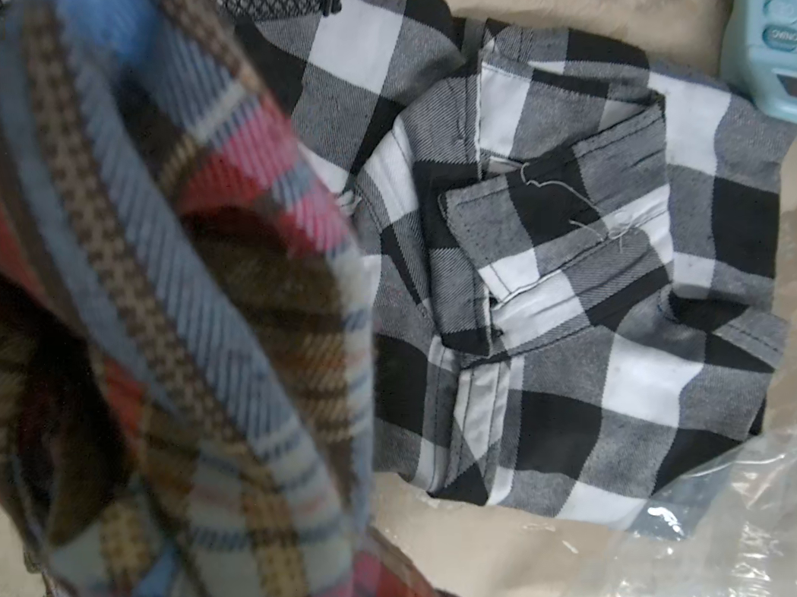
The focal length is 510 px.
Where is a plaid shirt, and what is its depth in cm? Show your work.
Pixel: (555, 181)
Endpoints: (460, 499), (538, 30)
Size in pixels = sqrt((538 - 460)^2 + (499 - 30)^2) = 475 px
True size ≈ 22.2 cm
Distance = focal length * true size / size in pixels = 510 * 22.2 / 475 = 23.8 cm
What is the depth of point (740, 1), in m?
0.267
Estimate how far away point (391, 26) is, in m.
0.254
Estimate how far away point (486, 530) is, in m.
0.276
